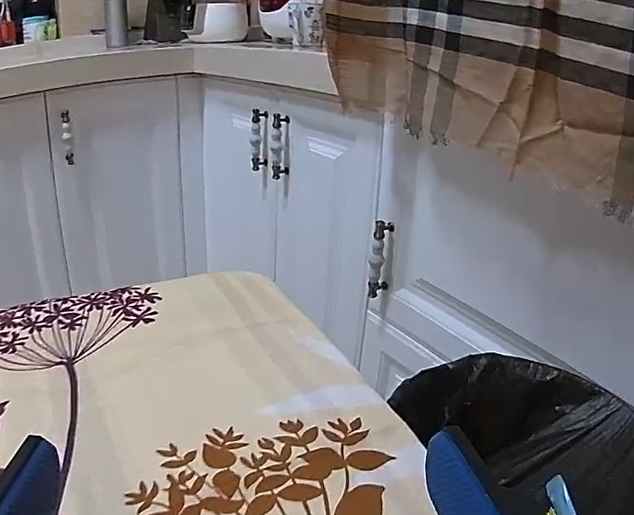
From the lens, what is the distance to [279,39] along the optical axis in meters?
1.15

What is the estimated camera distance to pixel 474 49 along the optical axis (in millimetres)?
508

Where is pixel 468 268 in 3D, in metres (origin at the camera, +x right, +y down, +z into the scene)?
(0.191, 0.012, 0.656)

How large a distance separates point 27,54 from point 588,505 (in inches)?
65.31

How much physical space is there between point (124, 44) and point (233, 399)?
4.609 feet

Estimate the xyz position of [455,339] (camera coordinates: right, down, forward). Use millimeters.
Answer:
(187, 106, 695)

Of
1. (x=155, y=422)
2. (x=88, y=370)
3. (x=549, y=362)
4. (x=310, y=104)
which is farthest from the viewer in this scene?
(x=310, y=104)

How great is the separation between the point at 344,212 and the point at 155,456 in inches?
24.12

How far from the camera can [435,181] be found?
0.67 meters

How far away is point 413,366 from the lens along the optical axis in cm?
77.4

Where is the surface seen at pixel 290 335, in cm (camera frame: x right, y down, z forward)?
(-1.8, 5.5, 37.4)

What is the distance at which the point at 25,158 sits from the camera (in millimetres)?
965

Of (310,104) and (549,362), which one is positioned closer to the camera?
(549,362)

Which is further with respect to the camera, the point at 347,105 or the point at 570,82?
the point at 347,105

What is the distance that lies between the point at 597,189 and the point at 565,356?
209 mm

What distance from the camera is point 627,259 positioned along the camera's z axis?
18.64 inches

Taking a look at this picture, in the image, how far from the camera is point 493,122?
505 millimetres

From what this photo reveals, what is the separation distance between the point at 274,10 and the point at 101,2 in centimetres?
65.4

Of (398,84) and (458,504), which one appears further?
(398,84)

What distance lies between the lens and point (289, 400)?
1.019ft

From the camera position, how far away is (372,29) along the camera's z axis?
0.62 m

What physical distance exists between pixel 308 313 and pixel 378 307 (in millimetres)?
204

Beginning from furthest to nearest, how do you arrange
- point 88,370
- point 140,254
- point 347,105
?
point 140,254, point 347,105, point 88,370
